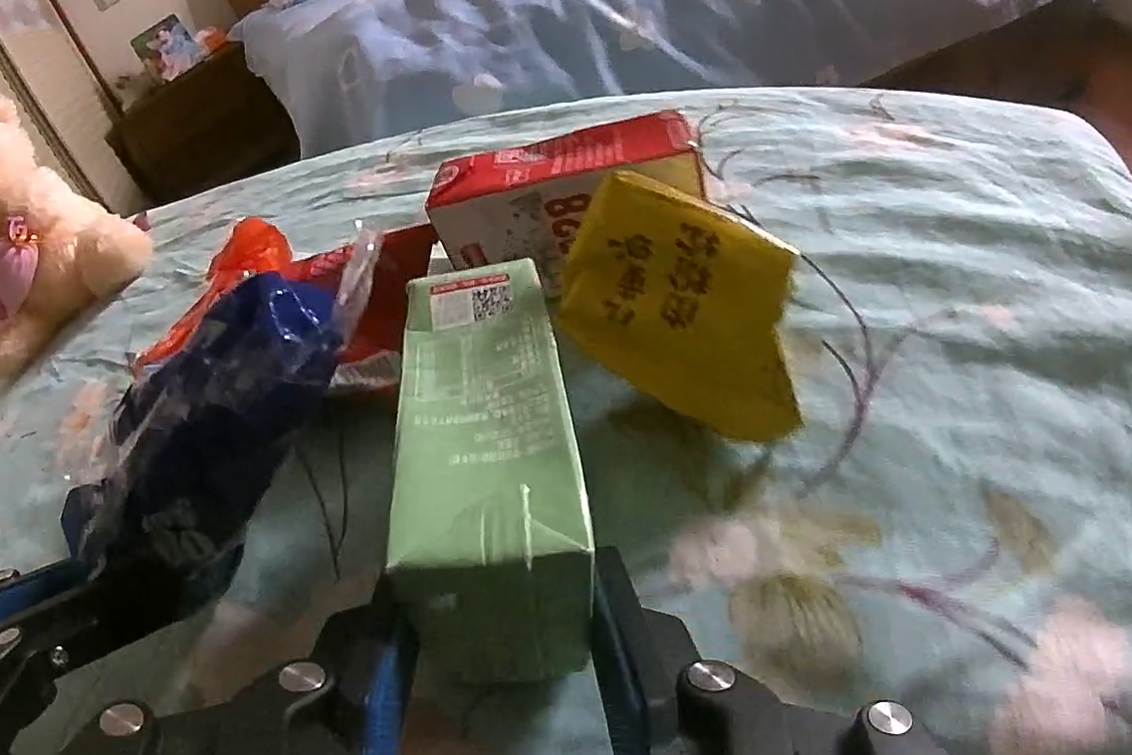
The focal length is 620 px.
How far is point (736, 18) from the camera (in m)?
0.447
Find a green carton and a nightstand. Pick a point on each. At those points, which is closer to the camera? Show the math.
Green carton: pixel (488, 544), depth ≈ 9.2 cm
Nightstand: pixel (212, 125), depth ≈ 179.6 cm
Comparison: 9.2 < 179.6
Answer: green carton
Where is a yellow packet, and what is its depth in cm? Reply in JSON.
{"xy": [676, 292], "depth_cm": 12.8}
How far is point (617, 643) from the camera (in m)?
0.087
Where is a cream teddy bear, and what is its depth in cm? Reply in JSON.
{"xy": [35, 247], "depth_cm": 35.3}
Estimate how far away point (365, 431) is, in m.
0.195
